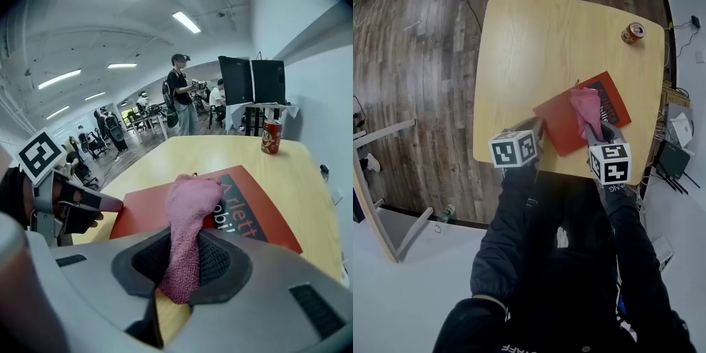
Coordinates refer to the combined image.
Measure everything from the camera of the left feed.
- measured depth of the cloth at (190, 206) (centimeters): 10.2
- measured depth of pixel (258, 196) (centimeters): 11.9
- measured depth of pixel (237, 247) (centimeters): 5.8
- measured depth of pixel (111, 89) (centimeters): 398.2
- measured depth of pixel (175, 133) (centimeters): 307.3
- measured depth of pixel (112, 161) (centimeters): 290.1
